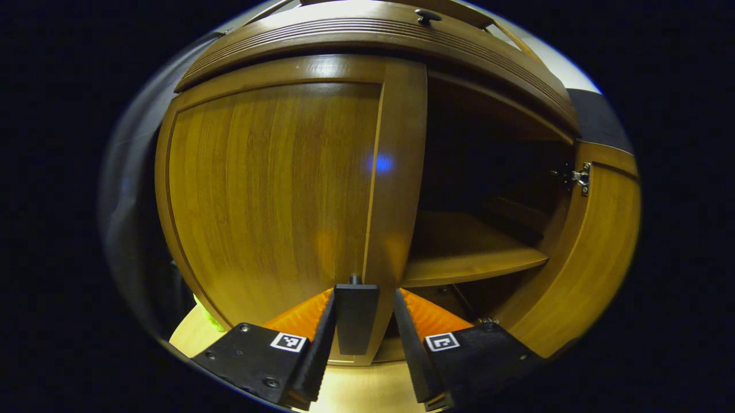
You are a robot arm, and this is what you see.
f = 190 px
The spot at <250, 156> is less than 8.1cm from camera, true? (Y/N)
N.
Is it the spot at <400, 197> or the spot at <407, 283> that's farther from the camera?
The spot at <407, 283>.
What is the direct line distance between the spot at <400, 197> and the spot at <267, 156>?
9.7cm.
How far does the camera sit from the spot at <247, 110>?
9.3cm.
